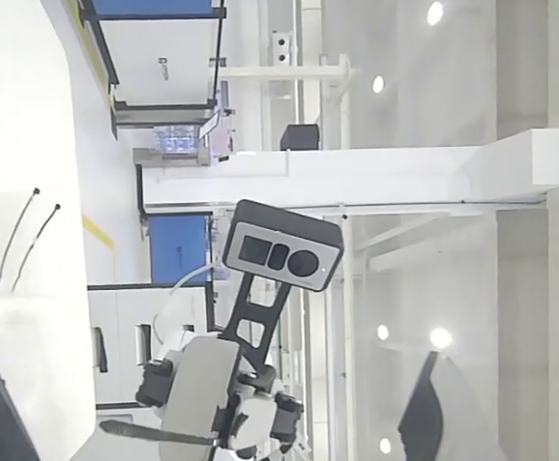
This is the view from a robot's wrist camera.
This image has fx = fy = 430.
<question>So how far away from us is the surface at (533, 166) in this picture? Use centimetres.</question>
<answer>286.1 cm.</answer>
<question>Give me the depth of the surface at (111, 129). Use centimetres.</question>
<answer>326.6 cm.</answer>
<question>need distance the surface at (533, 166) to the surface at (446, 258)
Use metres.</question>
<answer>1.114 m.</answer>
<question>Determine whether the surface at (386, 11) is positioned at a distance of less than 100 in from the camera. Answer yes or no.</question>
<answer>No.</answer>
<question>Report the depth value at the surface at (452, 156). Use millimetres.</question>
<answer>3412 mm.</answer>
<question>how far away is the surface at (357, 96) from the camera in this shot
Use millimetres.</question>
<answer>4766 mm.</answer>
